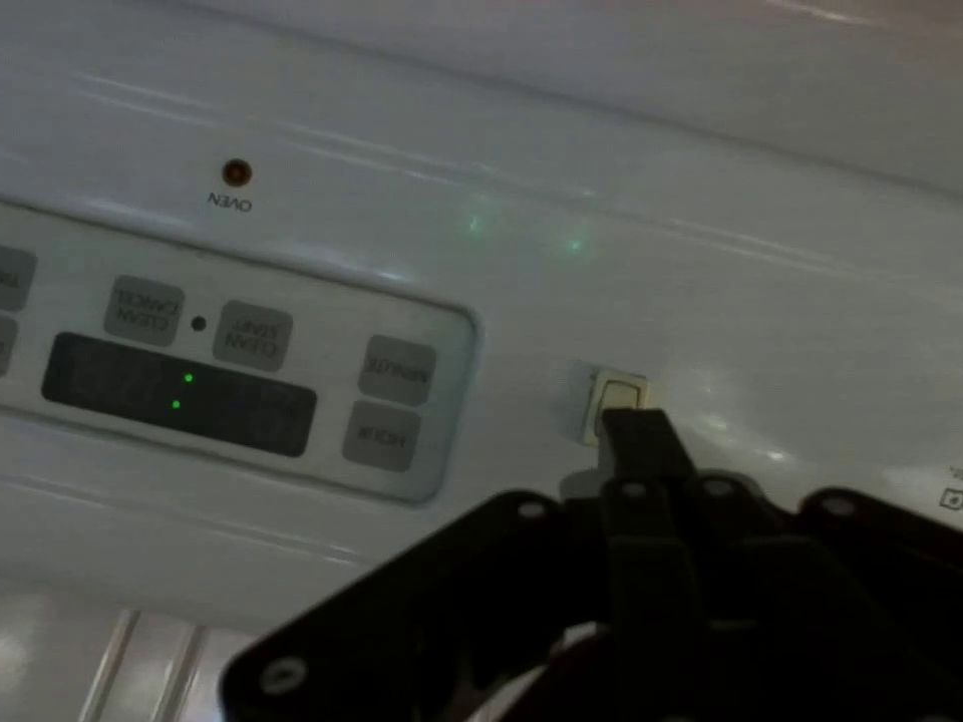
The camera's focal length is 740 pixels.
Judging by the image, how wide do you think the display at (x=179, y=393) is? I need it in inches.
0.7 inches
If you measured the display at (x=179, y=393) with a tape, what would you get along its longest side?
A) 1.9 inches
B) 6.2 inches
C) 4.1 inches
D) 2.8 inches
D
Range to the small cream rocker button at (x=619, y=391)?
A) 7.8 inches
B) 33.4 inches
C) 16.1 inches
A
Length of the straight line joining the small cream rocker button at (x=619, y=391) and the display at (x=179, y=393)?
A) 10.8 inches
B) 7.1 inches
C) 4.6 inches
C
